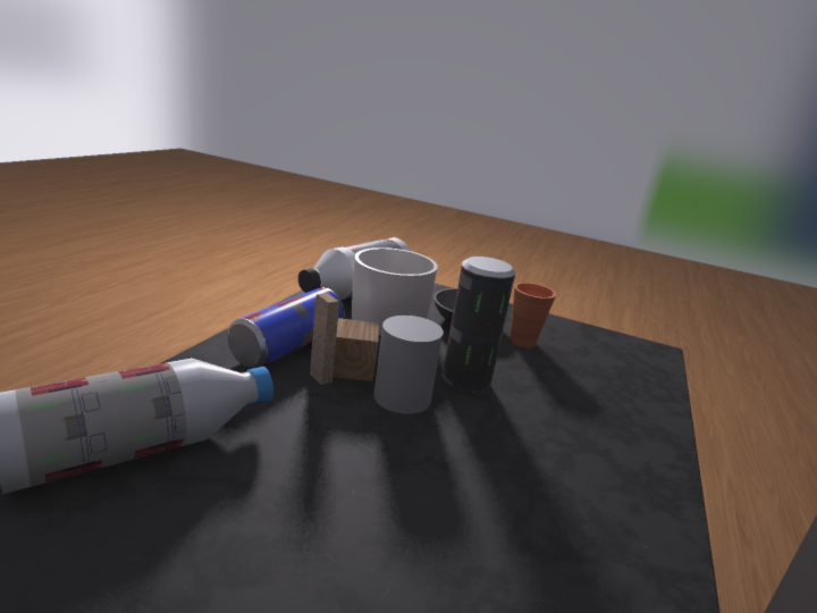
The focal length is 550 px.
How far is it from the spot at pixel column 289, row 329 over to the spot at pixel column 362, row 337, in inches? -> 3.0 inches.
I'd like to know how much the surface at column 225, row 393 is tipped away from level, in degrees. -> 61 deg.
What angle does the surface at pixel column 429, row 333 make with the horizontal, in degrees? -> 0 deg.
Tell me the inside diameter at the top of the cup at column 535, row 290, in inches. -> 1.8 inches.
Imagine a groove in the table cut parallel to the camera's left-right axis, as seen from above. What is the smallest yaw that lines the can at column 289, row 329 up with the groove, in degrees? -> 59 deg.
